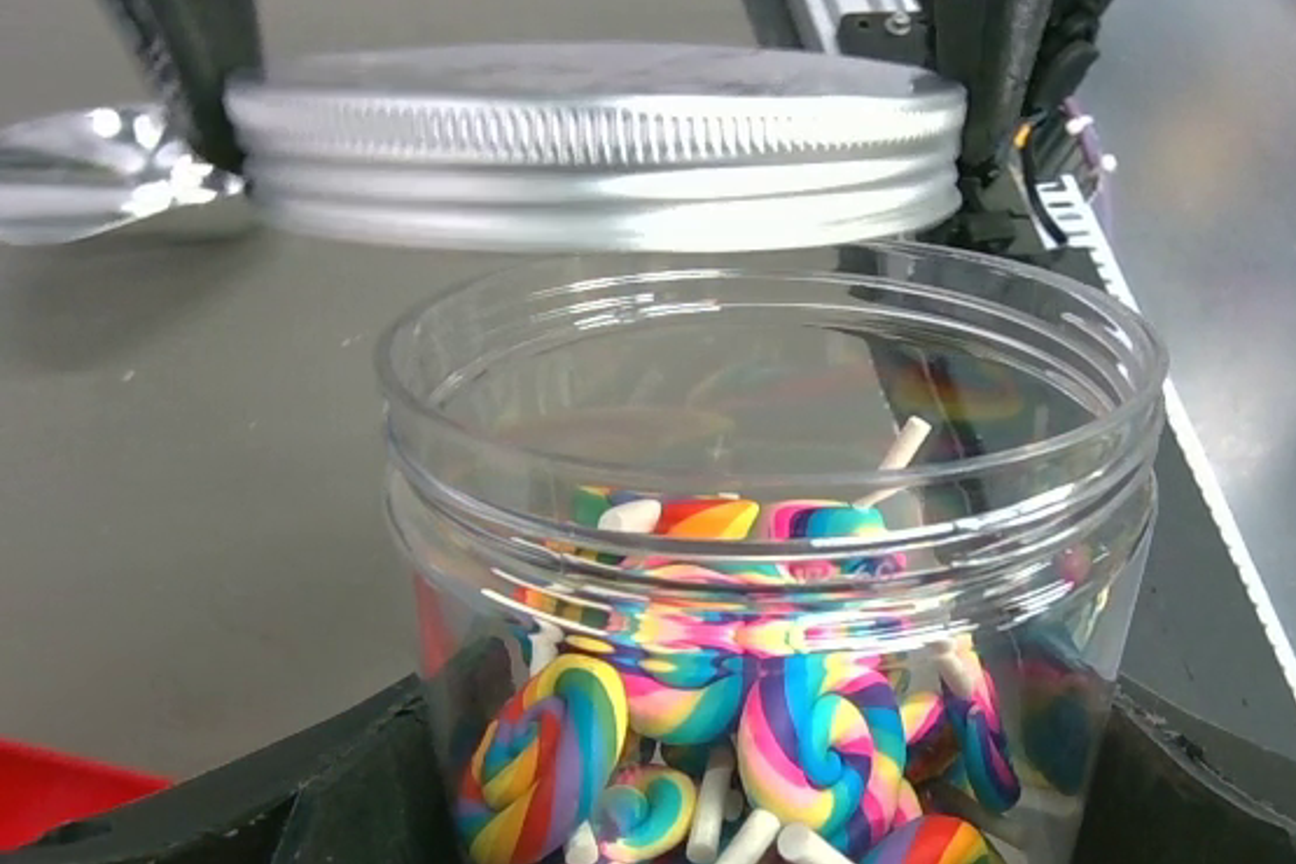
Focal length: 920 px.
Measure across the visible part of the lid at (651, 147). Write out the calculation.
True size ≈ 6.9 cm
Edge pixels: (244, 147), (956, 147)
Size in the image = 956 − 244 = 712 px
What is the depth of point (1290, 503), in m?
0.489
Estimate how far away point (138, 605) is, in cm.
33.7
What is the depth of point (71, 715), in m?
0.320
